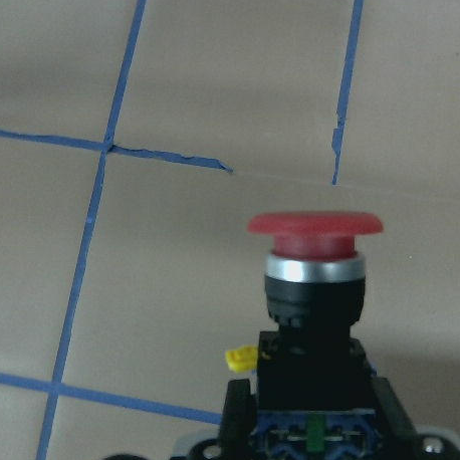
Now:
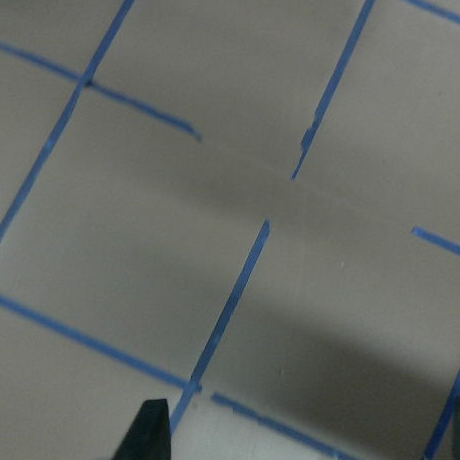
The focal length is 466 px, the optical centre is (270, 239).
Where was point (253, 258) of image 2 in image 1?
hidden
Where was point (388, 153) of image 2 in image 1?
[422, 130]
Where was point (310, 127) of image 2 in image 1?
[337, 126]
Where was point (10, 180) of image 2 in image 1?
[62, 264]
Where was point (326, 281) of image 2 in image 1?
[399, 277]
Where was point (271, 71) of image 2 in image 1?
[282, 85]
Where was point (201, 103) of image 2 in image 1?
[223, 137]
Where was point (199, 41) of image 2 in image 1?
[203, 77]
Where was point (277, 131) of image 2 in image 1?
[305, 141]
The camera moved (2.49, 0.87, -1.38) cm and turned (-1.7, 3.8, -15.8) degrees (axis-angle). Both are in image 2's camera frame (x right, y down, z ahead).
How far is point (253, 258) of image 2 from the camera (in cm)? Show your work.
In image 1: hidden, so can't triangulate
Depth: about 47.2 cm
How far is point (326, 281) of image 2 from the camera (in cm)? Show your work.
In image 1: (399, 277)
Lens distortion: small
Without the rotation = (399, 277) rotated by (1.7, -3.8, 15.8) degrees = (353, 292)
Disparity in x = 353 - 326 = 27 px
Pixels from centre = 353 - 270 = 83 px
Depth = (focal length * move right - pixels from centre * move ahead) / disparity = (466 * 2.49 - 83 * (-1.38)) / 27 = (1160.34 - (-114.54)) / 27 = 1274.88 / 27 = 47.2 cm
